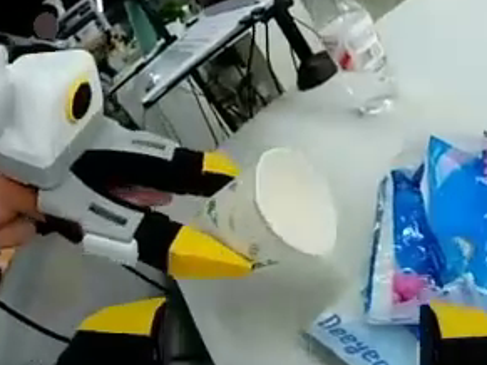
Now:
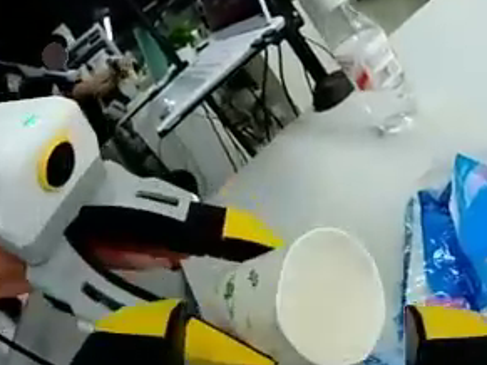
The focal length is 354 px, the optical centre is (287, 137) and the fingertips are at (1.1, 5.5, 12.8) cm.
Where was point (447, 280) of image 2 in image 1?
[415, 257]
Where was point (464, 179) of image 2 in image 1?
[436, 161]
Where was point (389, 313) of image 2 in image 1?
[355, 285]
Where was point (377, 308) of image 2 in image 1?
[337, 268]
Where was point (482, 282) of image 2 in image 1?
[447, 259]
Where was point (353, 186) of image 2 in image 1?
[331, 163]
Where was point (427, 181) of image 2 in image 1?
[401, 161]
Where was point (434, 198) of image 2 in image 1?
[407, 177]
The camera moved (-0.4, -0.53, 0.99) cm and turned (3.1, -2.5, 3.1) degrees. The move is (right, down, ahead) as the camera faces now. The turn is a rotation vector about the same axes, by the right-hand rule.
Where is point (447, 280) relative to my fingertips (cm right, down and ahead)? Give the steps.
Match in image 1: (415, 257)
Lens distortion: too large to triangulate
Estimated depth ≈ 19.3 cm
Right of the camera ≈ 10.1 cm
Down from the camera ≈ 9.0 cm
From the fingertips = (right, down, depth) - fingertips = (10.1, 9.0, 19.3) - (1.1, 5.5, 12.8) = (9.0, 3.5, 6.5) cm
Would the fingertips close on that exact spot? no
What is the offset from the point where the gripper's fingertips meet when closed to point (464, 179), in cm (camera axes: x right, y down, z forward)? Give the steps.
Match in image 1: (436, 161)
Lens distortion: too large to triangulate
Estimated depth ≈ 22.8 cm
Right of the camera ≈ 12.6 cm
Down from the camera ≈ 3.0 cm
From the fingertips = (right, down, depth) - fingertips = (12.6, 3.0, 22.8) - (1.1, 5.5, 12.8) = (11.5, -2.5, 10.0) cm
Would the fingertips close on that exact spot? no
